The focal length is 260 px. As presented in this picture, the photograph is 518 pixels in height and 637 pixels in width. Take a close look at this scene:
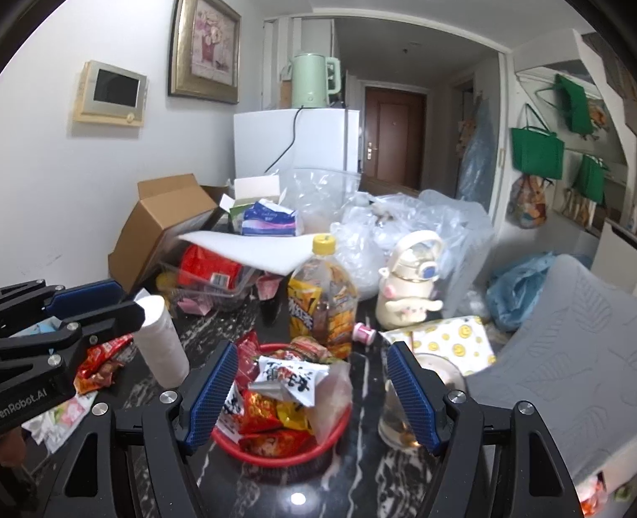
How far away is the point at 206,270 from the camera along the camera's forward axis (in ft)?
1.643

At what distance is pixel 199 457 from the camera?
22.4 centimetres

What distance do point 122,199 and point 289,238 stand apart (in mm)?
451

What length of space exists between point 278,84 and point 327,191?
1.183 metres

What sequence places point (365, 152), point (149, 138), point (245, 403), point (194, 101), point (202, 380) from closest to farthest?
point (202, 380) → point (245, 403) → point (149, 138) → point (194, 101) → point (365, 152)

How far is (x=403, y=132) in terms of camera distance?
10.774ft

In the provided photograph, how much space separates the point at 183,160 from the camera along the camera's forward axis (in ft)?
2.446

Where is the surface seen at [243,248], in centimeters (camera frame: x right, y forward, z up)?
(-14.3, 48.1, 2.1)

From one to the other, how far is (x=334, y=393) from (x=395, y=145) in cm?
380.4

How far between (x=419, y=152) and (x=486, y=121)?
1904 millimetres

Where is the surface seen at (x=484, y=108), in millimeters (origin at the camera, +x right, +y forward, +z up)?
(1342, 1507, 1243)

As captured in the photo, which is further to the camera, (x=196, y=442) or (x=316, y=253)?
(x=316, y=253)

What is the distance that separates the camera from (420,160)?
3.410m

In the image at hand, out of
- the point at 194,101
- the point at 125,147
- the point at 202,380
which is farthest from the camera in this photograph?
the point at 194,101

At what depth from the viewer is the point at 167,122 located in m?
0.624

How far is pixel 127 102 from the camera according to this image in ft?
1.366

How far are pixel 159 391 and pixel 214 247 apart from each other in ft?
0.923

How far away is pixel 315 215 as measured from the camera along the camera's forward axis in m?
0.664

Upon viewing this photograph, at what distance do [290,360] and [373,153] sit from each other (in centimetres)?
375.4

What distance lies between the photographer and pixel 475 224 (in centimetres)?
54.4

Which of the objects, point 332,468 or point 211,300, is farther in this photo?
point 211,300

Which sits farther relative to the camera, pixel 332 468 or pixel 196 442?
pixel 332 468

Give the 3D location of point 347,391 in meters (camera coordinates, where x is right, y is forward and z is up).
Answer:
(0.030, 0.242, -0.137)
